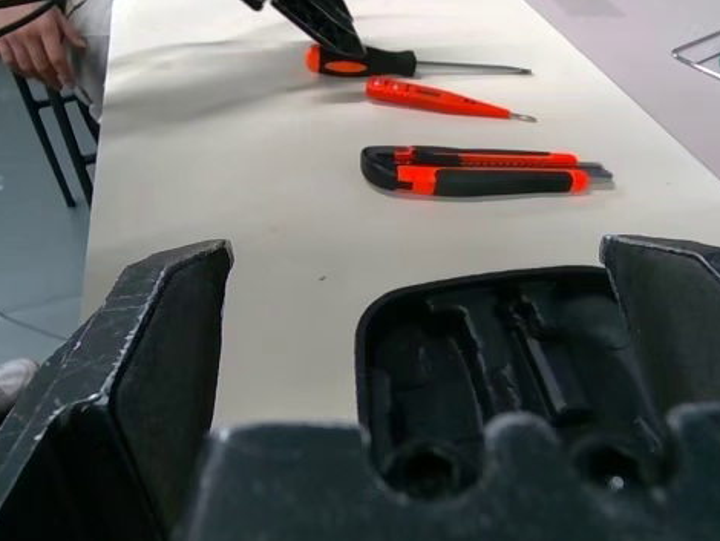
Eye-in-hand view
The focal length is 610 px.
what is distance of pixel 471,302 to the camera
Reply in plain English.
In camera coordinates, pixel 471,302 has a depth of 28.3cm.
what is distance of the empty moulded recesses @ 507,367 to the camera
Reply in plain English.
In camera coordinates, the empty moulded recesses @ 507,367 has a depth of 26.2cm.
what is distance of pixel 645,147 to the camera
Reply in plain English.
In camera coordinates, pixel 645,147 has a depth of 42.2cm.
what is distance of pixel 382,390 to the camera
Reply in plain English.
In camera coordinates, pixel 382,390 has a depth of 25.0cm.
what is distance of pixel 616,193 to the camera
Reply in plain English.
In camera coordinates, pixel 616,193 has a depth of 38.2cm.
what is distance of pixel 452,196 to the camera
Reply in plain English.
In camera coordinates, pixel 452,196 has a depth of 37.1cm.
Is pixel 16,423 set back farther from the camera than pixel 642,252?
No.
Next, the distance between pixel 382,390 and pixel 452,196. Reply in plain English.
The 3D distance between pixel 382,390 and pixel 452,196 comes to 16.1cm.
